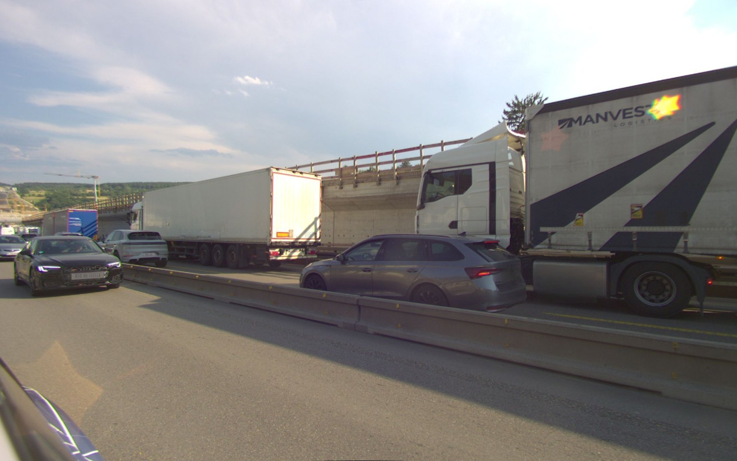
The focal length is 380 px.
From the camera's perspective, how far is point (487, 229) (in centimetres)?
856

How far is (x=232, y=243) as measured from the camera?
16.2 meters

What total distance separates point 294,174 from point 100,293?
7494mm

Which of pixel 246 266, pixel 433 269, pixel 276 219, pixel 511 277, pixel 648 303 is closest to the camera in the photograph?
pixel 511 277

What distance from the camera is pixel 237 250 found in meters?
16.1

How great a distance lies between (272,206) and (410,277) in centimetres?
928

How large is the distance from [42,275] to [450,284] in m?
10.4

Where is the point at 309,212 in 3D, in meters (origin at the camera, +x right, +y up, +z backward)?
(-2.16, 0.66, -15.40)

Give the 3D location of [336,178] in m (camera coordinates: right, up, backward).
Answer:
(-1.46, 2.77, -21.47)

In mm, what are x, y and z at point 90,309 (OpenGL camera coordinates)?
(-5566, -1585, -7816)

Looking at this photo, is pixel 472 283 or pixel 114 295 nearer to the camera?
pixel 472 283

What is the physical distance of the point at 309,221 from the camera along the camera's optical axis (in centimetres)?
1538

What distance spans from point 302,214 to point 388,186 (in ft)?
18.7

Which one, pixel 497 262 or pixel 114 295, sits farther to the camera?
pixel 114 295

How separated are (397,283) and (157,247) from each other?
45.3 feet

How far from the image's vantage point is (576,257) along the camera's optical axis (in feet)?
29.0

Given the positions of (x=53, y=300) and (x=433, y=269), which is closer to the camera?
(x=433, y=269)

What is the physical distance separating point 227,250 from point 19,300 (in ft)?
27.1

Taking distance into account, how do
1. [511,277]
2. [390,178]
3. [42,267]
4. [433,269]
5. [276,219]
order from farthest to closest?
1. [390,178]
2. [276,219]
3. [42,267]
4. [433,269]
5. [511,277]

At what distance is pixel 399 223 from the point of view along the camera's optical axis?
20122 mm

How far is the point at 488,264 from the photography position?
18.2 feet

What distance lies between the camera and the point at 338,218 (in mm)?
23026

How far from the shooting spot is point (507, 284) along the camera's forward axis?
5213 mm
